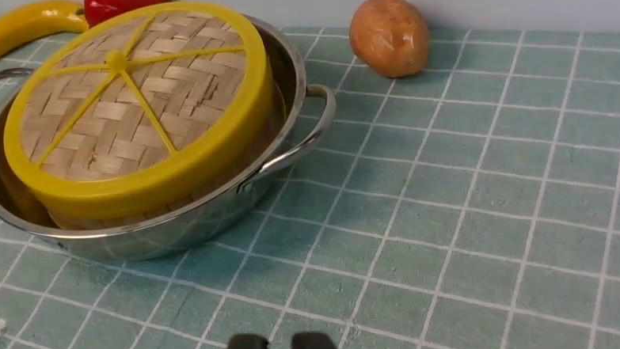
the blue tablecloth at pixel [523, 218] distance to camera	20.5 inches
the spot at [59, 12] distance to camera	32.1 inches
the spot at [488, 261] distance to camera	19.6 inches
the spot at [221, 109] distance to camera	20.5 inches
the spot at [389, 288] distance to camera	19.4 inches
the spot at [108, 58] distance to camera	21.6 inches
